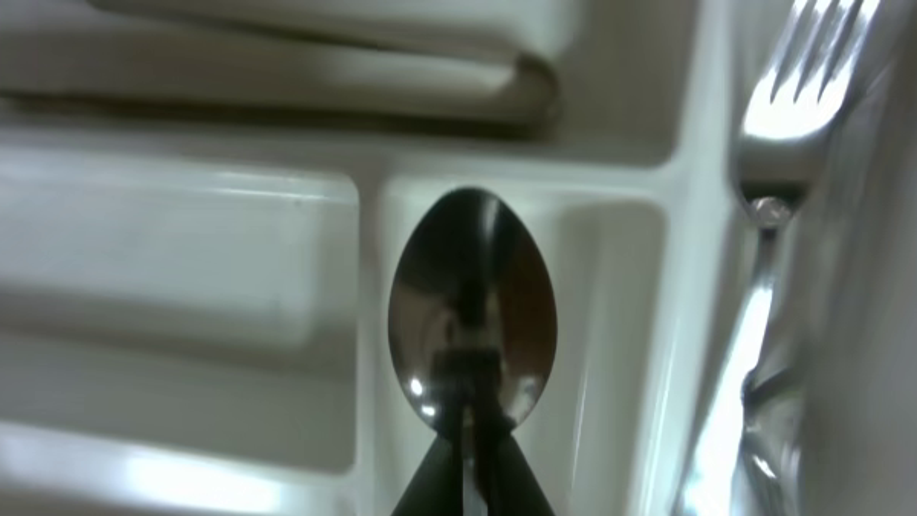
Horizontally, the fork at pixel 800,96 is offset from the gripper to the right.
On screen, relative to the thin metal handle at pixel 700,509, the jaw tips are higher.
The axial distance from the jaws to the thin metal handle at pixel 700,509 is 2.6 inches.
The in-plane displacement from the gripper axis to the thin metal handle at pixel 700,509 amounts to 3.5 inches right and 3.6 inches down.
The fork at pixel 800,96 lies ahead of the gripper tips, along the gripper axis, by 3.8 inches.
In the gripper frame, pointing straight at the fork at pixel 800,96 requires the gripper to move up.
